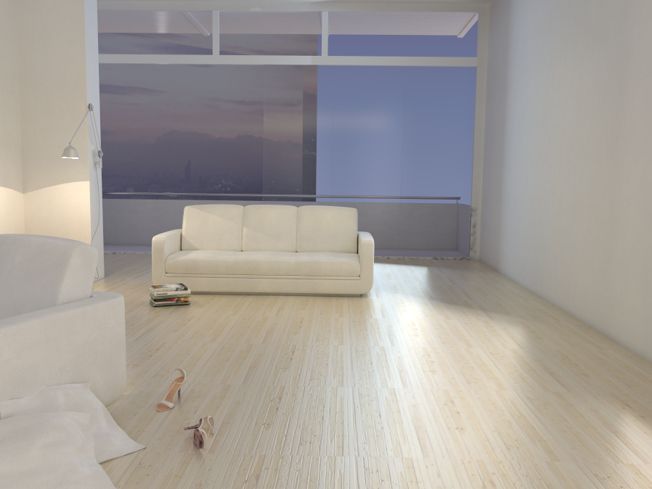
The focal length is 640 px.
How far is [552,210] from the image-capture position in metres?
6.11

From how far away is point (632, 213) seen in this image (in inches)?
174

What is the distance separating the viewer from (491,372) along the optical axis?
3848 mm

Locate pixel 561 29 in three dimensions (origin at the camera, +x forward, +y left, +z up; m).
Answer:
(5.96, -2.17, 1.98)

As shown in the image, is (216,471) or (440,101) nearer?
(216,471)

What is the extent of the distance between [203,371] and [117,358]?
86 centimetres

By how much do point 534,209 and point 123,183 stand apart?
9.38 metres

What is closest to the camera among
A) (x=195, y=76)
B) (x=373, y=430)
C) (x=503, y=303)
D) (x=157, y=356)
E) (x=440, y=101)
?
(x=373, y=430)

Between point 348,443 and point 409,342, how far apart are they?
5.99ft

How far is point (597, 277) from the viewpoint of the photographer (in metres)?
5.00

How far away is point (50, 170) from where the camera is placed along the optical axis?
267 inches

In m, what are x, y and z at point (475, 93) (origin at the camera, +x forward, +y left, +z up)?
(9.16, -2.11, 2.13)

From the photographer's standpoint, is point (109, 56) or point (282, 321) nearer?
point (282, 321)

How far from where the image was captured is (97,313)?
2.86m

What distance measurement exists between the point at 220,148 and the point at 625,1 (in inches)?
441

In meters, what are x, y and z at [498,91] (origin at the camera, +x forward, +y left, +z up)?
(8.34, -2.22, 1.98)

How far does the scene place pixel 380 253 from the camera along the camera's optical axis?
370 inches

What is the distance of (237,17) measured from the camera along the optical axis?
952cm

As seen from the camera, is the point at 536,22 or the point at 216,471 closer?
the point at 216,471

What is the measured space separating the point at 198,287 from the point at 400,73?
463cm

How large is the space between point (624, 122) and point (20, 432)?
167 inches

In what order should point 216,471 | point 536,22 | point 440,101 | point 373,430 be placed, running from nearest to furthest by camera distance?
point 216,471
point 373,430
point 536,22
point 440,101

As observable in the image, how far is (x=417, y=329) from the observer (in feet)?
16.3
